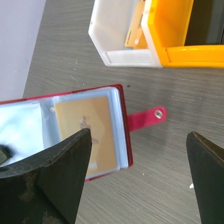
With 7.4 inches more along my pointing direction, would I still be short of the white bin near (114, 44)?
yes
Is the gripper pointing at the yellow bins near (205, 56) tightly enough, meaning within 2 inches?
no
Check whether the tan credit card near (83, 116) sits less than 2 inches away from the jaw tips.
no
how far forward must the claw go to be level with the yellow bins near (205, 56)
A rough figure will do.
around 5 inches
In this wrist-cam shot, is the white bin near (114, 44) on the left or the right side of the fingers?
left
